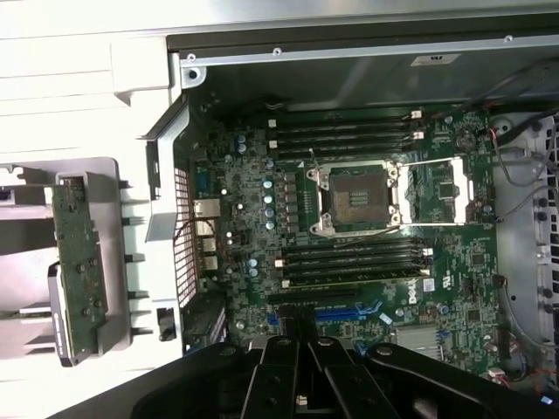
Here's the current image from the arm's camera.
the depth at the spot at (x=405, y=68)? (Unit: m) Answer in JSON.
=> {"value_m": 0.255}
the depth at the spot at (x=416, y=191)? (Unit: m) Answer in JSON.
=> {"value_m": 0.352}
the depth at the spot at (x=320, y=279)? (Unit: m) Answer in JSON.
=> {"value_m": 0.345}
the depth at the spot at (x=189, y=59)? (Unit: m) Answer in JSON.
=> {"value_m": 0.199}
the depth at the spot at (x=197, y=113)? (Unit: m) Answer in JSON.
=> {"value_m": 0.243}
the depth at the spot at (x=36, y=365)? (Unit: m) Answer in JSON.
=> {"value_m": 0.370}
